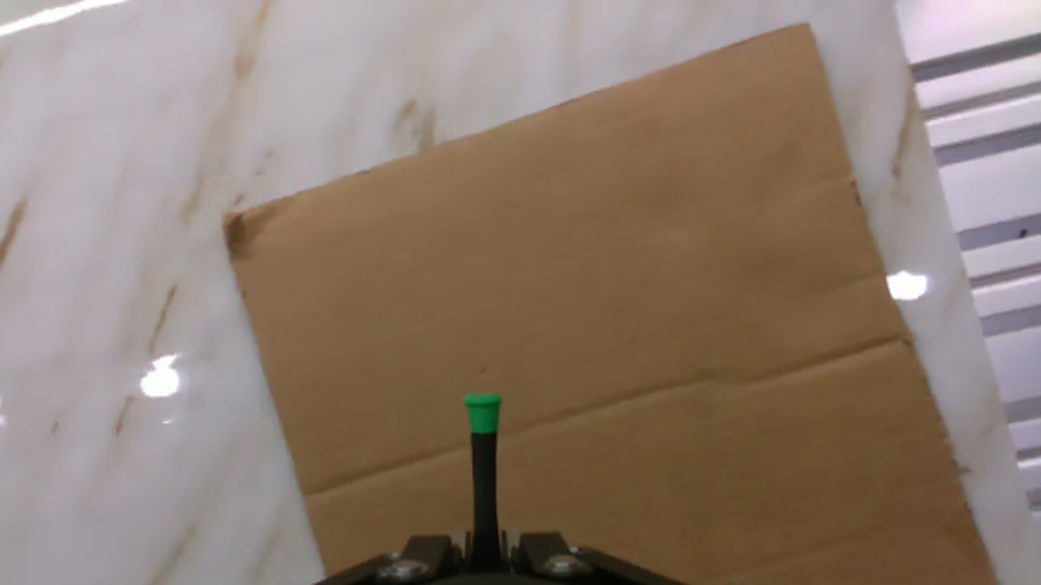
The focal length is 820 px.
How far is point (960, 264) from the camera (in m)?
0.368
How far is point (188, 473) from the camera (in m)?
0.407
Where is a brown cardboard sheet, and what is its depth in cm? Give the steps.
Pixel: (605, 264)
Edge pixels: (317, 535), (908, 336)
Apparent size = √((908 − 317)² + (535 − 336)²) = 624 px
Actual size ≈ 28.6 cm
Distance = focal length × actual size ÷ apparent size = 820 × 28.6 ÷ 624 = 37.6 cm
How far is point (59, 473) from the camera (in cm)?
41.5
